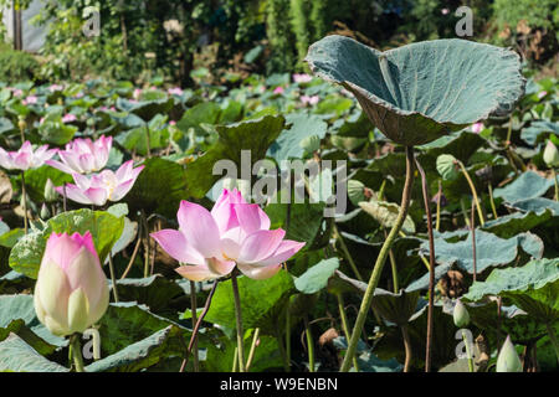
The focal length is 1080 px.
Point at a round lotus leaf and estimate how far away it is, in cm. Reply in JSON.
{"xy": [422, 82], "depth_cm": 192.6}
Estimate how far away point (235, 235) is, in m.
1.67
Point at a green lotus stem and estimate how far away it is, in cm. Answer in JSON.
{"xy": [380, 263], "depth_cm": 168.3}
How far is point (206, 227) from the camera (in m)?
1.64
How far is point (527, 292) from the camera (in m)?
1.94
